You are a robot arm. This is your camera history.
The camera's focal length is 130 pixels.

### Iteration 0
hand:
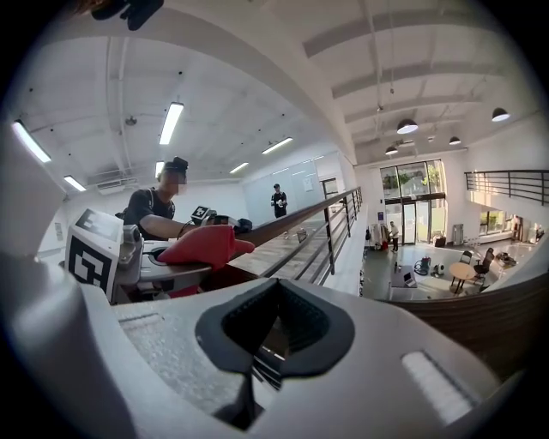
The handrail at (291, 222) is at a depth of 0.74 metres.
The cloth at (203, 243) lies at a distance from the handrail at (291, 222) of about 0.60 metres.
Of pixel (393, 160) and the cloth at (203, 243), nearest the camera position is the cloth at (203, 243).

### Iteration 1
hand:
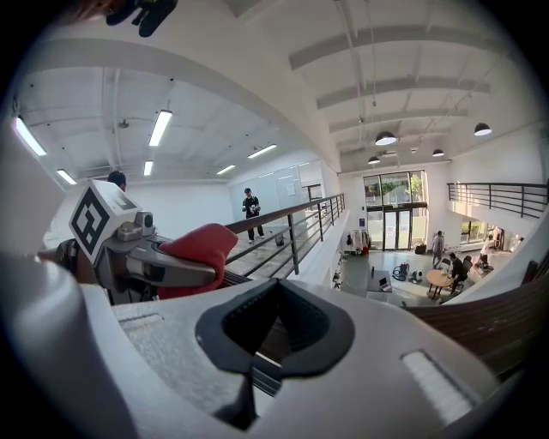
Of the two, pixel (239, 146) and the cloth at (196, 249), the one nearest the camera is the cloth at (196, 249).
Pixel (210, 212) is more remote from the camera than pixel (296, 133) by 4.28 metres.
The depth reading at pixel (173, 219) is 4.77 metres.
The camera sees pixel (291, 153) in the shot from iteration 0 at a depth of 4.79 metres.
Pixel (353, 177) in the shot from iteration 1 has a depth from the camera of 6.12 metres.

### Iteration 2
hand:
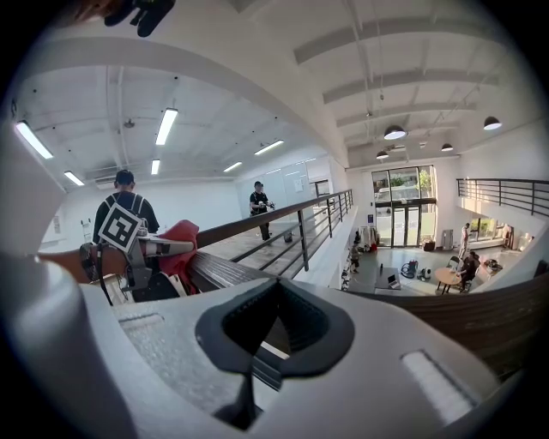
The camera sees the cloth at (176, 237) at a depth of 0.25 metres.

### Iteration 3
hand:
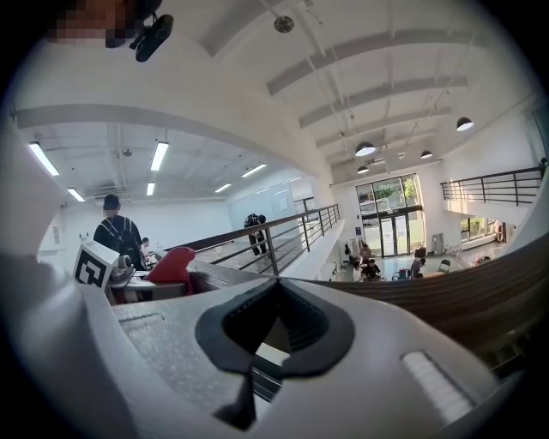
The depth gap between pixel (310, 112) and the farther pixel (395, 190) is 2.34 metres.
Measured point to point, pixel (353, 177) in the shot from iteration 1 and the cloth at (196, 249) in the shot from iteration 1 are 7.50 metres apart.
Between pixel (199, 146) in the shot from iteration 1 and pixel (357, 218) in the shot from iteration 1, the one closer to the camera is pixel (199, 146) in the shot from iteration 1.
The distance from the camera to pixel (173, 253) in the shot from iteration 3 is 0.20 metres.
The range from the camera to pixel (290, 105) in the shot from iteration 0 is 2.90 metres.
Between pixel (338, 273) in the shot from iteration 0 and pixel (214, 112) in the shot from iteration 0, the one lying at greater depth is pixel (214, 112) in the shot from iteration 0.
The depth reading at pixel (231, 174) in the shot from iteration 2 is 6.48 metres.
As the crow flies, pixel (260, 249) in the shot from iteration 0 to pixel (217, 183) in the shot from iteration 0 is 4.29 metres.
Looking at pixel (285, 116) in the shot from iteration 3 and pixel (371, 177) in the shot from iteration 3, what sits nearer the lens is pixel (285, 116) in the shot from iteration 3.
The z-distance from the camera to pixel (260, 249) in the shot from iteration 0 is 3.22 metres.
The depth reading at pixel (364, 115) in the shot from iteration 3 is 2.93 metres.
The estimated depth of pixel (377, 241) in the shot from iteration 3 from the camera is 5.99 metres.
